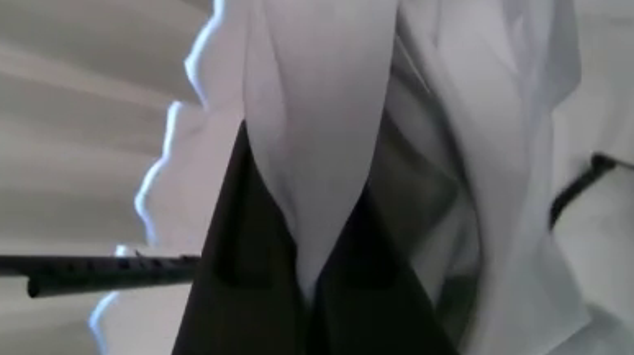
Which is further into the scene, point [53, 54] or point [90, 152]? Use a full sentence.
In terms of distance to the camera, between point [53, 54] and point [90, 152] the larger belongs to point [90, 152].
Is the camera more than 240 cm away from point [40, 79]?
nope
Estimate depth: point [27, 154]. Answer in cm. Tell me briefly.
The camera sees point [27, 154] at a depth of 111.3 cm.
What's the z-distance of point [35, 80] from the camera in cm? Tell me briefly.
Along the camera's viewing axis, point [35, 80] is 106.1 cm out.
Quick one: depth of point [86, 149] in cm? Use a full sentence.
From where the picture was taken, point [86, 149] is about 123.8 cm away.
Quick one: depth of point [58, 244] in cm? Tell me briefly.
The depth of point [58, 244] is 121.2 cm.
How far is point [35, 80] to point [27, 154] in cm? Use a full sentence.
The actual distance between point [35, 80] and point [27, 154] is close to 17.1 cm.
